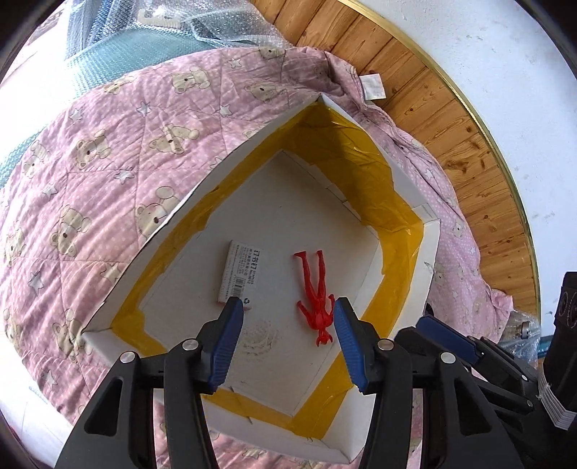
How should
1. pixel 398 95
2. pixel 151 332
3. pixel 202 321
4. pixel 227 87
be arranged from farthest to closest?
pixel 398 95 → pixel 227 87 → pixel 202 321 → pixel 151 332

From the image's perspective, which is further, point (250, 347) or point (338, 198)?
point (338, 198)

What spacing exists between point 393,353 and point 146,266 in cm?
15.5

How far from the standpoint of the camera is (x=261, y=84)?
1.017 feet

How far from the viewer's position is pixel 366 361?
69 mm

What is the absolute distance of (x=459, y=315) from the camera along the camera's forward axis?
417mm

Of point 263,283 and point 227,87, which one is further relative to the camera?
point 227,87

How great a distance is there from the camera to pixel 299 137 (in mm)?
270

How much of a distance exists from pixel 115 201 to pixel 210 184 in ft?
0.499

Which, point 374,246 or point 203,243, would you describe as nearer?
point 203,243

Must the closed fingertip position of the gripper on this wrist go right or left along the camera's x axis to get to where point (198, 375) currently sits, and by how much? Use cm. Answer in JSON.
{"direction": "left", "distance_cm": 3.2}

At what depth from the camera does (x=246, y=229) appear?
252mm

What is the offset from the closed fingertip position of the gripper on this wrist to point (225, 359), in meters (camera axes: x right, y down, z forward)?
(-0.026, 0.013, -0.050)

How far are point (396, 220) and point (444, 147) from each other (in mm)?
299

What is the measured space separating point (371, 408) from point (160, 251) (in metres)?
0.219

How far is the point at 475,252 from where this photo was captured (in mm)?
459

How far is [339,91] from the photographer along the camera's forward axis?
0.407m

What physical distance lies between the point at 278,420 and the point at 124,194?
0.296m

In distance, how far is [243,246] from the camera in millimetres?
237

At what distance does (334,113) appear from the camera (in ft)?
0.711

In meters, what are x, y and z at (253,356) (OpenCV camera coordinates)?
(-0.039, 0.126, 0.223)

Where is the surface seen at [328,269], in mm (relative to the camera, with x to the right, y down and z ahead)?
(53, 34, 287)

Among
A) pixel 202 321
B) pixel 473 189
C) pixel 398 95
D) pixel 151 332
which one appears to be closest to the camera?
pixel 151 332

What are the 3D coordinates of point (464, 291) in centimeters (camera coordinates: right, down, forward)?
(47.5, 12.7, 44.7)

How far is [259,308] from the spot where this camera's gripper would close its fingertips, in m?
0.120

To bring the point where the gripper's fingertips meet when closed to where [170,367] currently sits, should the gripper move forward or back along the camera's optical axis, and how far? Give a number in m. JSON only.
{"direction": "back", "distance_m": 0.069}

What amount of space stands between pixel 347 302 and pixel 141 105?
36.2 cm
